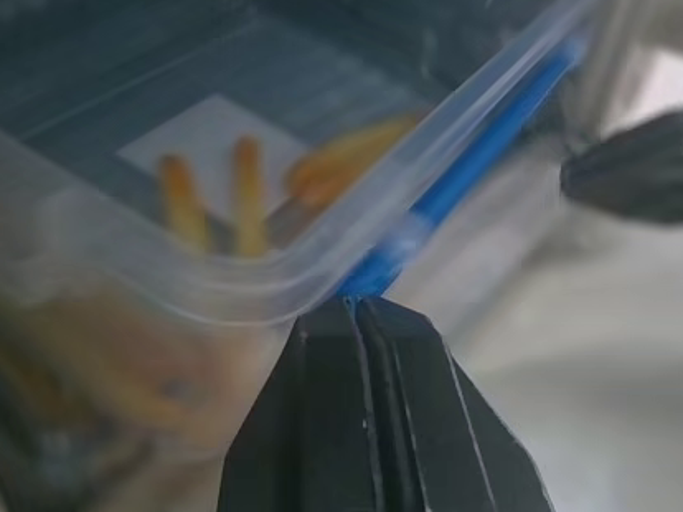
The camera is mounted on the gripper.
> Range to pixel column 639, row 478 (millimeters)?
It's 190 millimeters away.
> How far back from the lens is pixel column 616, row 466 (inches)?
Depth: 7.6 inches.
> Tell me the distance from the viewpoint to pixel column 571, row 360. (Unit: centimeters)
21.7 centimeters, roughly.
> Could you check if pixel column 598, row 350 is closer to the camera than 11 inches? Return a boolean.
True
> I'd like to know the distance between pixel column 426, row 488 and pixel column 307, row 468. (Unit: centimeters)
Roughly 1.1 centimeters in a straight line.
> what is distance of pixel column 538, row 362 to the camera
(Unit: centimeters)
About 21.5 centimeters from the camera.
